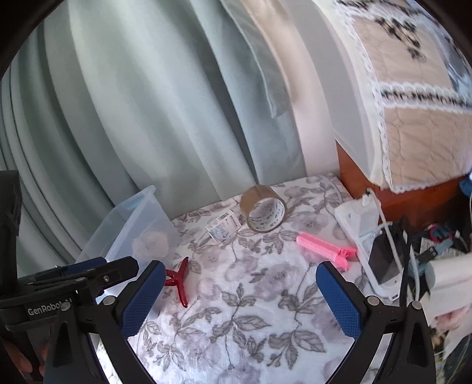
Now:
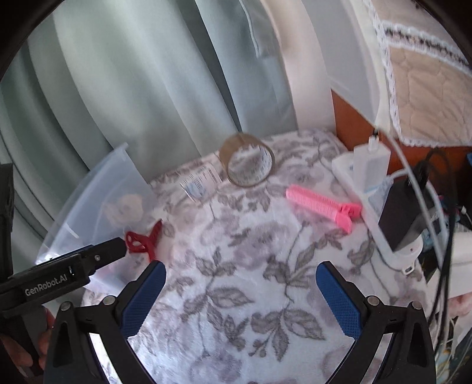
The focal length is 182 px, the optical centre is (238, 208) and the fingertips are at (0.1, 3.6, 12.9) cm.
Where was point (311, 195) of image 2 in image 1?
[316, 240]
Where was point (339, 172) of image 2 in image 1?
[340, 219]
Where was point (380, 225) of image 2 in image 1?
[370, 264]
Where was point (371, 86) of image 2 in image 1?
[368, 145]
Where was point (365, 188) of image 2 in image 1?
[360, 233]
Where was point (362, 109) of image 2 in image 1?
[360, 164]
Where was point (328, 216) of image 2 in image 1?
[330, 258]
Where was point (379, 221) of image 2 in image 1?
[368, 261]
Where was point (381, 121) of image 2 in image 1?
[375, 176]
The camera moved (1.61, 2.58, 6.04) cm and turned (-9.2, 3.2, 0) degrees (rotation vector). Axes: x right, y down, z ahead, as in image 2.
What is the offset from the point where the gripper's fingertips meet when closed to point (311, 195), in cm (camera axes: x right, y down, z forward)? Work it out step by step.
Match in image 1: (316, 240)
Lens distortion: too large to triangulate
Depth by eye ≈ 22.7 cm
Right of the camera ≈ 9.6 cm
Down from the camera ≈ -1.7 cm
Offset = (right, down, depth) - fingertips = (9.6, -1.7, 22.7) - (0.1, 3.6, 12.9) = (9.5, -5.3, 9.8) cm
Between the fingers? no
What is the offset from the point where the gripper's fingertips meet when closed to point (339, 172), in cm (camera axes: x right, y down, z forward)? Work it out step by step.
Match in image 1: (340, 219)
Lens distortion: too large to triangulate
Depth by eye ≈ 23.5 cm
Right of the camera ≈ 14.7 cm
Down from the camera ≈ -5.2 cm
Offset = (right, down, depth) - fingertips = (14.7, -5.2, 23.5) - (0.1, 3.6, 12.9) = (14.6, -8.8, 10.6) cm
Between the fingers? no
